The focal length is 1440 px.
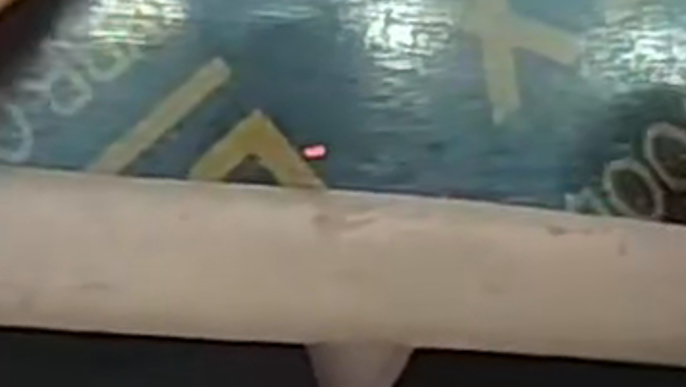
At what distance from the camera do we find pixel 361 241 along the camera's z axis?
301 millimetres

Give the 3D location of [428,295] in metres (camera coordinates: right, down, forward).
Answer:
(0.018, 0.021, 0.304)

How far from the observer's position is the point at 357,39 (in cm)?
30.9

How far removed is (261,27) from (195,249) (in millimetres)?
50

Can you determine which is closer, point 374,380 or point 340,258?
point 340,258

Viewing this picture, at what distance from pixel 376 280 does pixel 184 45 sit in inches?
2.52

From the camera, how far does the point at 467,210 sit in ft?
0.999

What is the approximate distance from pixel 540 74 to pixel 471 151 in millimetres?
23

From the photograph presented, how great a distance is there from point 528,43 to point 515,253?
46mm

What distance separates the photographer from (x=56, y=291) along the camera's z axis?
0.969 feet

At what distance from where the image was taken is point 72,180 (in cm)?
29.5

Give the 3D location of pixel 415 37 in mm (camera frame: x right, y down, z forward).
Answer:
(16, -34, 310)

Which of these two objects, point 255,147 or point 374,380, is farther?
point 374,380

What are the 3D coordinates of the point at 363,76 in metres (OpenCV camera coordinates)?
(0.004, -0.025, 0.310)

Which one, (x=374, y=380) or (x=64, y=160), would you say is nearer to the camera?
(x=64, y=160)

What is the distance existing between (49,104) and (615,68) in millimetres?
122

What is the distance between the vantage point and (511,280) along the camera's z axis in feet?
1.003

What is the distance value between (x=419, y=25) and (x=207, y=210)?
0.201 feet

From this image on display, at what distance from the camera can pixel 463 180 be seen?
1.029ft

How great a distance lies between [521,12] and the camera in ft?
1.024

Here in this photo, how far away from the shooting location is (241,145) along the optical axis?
307 millimetres
